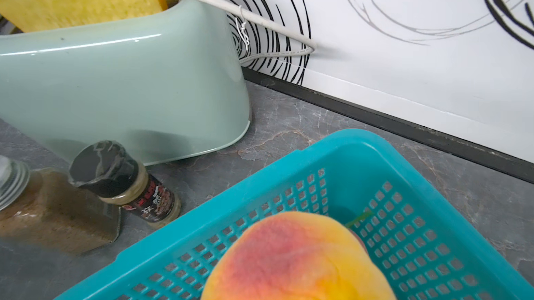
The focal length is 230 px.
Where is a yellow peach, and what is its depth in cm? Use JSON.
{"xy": [302, 284], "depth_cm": 6.3}
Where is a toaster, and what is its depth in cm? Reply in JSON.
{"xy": [118, 89], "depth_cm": 20.0}
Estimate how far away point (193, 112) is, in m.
0.24
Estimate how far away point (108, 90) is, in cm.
19.9
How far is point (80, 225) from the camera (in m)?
0.21
